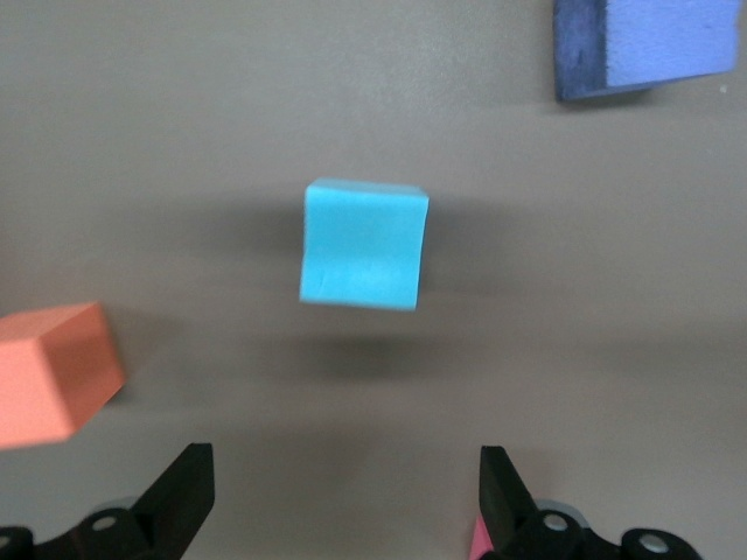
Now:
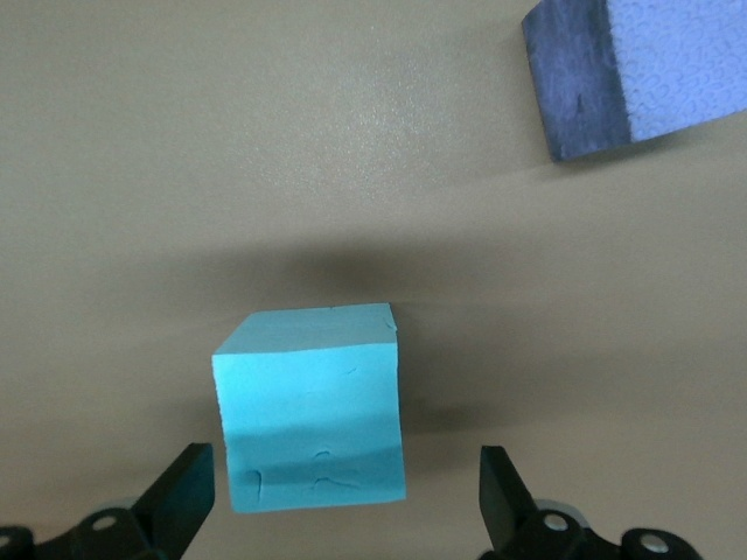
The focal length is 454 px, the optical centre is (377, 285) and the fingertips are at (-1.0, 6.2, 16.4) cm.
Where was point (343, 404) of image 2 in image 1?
[385, 235]
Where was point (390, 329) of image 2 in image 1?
[423, 193]
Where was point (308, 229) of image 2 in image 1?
[370, 122]
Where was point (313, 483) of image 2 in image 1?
[356, 285]
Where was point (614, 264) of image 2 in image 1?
[588, 186]
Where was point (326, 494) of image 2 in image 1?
[363, 294]
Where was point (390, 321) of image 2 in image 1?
[421, 191]
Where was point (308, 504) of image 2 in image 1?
[351, 298]
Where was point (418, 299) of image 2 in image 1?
[440, 188]
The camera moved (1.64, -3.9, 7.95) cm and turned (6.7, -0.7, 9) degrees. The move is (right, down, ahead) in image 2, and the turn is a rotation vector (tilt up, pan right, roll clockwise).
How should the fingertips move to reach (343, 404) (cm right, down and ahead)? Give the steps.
Match in image 1: (385, 235)
Lens distortion: small
Corrected for the turn = (385, 235) rotated by (-6.7, 0.7, -9) degrees = (387, 287)
Parallax in y = 287 − 404 = -117 px
Pixels from centre = 287 − 285 = 2 px
Depth = (focal length × move down − pixels from centre × move ahead) ÷ parallax = (454 × (-3.9) − 2 × 7.95) ÷ (-117) = (-1770.6 − 15.9) ÷ (-117) = -1786.5 ÷ (-117) = 15.3 cm
Right of the camera = (x − centre x) × depth ÷ focal length = (343 − 377) × 15.3 ÷ 454 = -1.1 cm
Down from the camera = (y − centre y) × depth ÷ focal length = (404 − 285) × 15.3 ÷ 454 = 4.0 cm
Offset = (right, down, depth) − fingertips = (-1.1, 4.0, 15.3) − (-1.0, 6.2, 16.4) = (-0.1, -2.2, -1.1) cm
Between the fingers? no
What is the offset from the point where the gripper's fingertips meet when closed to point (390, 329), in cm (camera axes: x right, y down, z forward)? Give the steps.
Match in image 1: (423, 193)
Lens distortion: small
Corrected for the turn = (423, 193) rotated by (-6.7, 0.7, -9) degrees = (417, 241)
Parallax in y = 241 − 329 = -88 px
Pixels from centre = 241 − 285 = -44 px
Depth = (focal length × move down − pixels from centre × move ahead) ÷ parallax = (454 × (-3.9) − (-44) × 7.95) ÷ (-88) = (-1770.6 − (-349.8)) ÷ (-88) = -1420.8 ÷ (-88) = 16.1 cm
Right of the camera = (x − centre x) × depth ÷ focal length = (390 − 377) × 16.1 ÷ 454 = 0.5 cm
Down from the camera = (y − centre y) × depth ÷ focal length = (329 − 285) × 16.1 ÷ 454 = 1.6 cm
Offset = (right, down, depth) − fingertips = (0.5, 1.6, 16.1) − (-1.0, 6.2, 16.4) = (1.5, -4.6, -0.3) cm
Between the fingers? no
